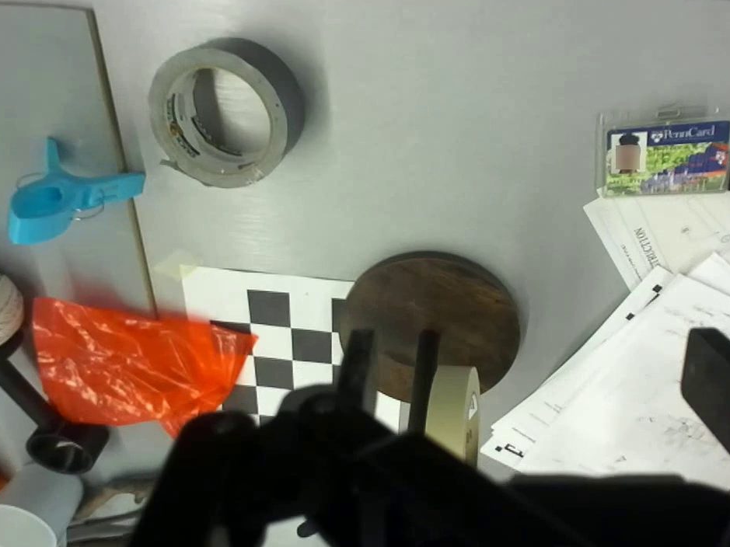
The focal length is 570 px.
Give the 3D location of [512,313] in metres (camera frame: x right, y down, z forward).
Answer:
(0.131, 0.036, 0.497)

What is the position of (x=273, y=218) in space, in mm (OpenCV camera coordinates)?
(-80, -48, 513)

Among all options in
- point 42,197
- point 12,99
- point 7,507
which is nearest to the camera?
point 42,197

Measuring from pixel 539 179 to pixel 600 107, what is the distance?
2.75 inches

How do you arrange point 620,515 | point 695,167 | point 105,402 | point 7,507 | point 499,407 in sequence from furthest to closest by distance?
point 7,507 > point 105,402 > point 499,407 > point 695,167 > point 620,515

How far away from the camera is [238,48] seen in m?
0.414

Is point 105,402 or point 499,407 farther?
point 105,402

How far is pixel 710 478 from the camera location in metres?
0.571

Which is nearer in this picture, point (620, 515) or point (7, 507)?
point (620, 515)

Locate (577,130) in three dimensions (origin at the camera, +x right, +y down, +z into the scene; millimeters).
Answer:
(164, -110, 427)

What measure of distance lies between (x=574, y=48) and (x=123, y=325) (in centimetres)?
47.0

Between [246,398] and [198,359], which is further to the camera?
[246,398]

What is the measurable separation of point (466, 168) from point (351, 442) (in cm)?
38.2

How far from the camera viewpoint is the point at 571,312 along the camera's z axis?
0.505 m

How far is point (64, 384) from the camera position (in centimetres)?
61.6

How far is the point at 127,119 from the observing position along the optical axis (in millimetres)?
495

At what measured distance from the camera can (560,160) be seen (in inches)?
17.34

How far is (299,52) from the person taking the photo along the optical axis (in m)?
0.441

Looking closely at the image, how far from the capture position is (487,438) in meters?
0.599

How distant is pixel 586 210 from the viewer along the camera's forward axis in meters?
0.455

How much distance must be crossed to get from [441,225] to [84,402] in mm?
420

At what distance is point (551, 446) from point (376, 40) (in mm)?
435

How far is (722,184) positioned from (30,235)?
0.515m
